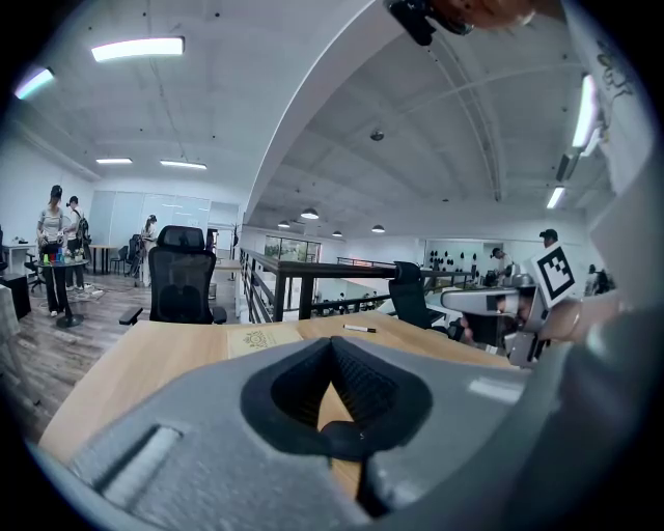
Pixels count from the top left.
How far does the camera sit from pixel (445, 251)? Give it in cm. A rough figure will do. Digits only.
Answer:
567
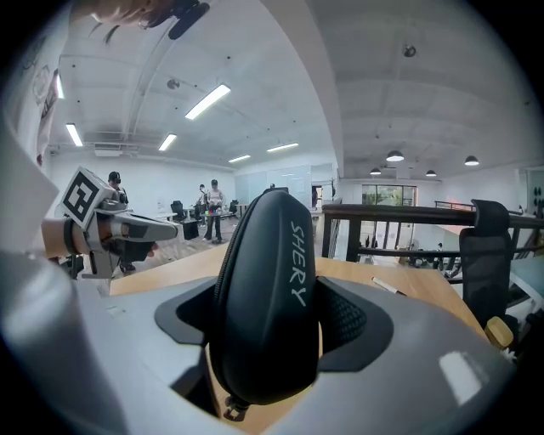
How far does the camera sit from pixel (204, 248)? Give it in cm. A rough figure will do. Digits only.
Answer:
264
